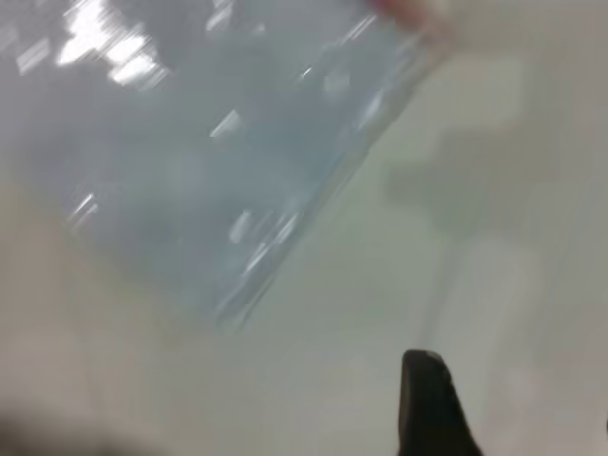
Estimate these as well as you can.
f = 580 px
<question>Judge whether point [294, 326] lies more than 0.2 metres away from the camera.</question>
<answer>yes</answer>
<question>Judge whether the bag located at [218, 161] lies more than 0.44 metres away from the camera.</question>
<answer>no</answer>
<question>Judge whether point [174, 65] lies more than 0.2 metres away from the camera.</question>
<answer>yes</answer>
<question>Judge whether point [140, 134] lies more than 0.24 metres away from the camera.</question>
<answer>yes</answer>
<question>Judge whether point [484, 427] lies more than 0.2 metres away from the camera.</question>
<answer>yes</answer>
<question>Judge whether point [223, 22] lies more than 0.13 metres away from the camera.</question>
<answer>yes</answer>
